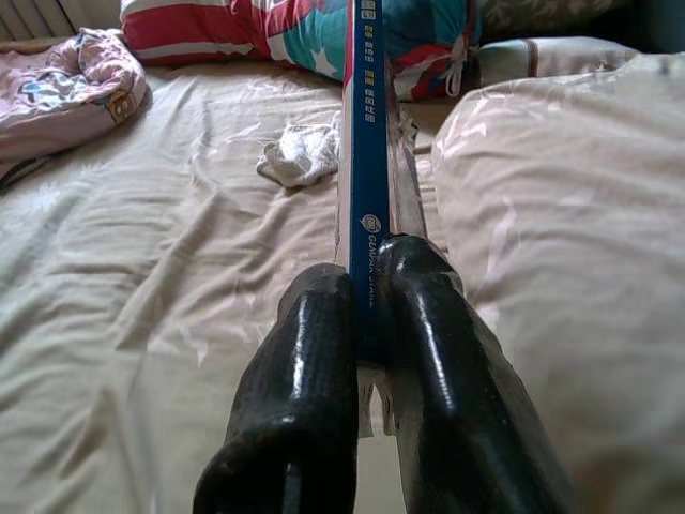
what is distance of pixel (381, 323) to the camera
As far as I can tell, pixel (381, 323) is 0.087m from the camera.
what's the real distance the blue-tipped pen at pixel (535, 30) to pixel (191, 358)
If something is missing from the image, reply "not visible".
not visible
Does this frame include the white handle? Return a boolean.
False
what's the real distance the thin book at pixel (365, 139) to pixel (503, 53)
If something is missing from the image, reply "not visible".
The Euclidean distance from the thin book at pixel (365, 139) to pixel (503, 53) measures 0.651m.
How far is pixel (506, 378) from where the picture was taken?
Pixel (506, 378) appears at a camera distance of 0.064m.
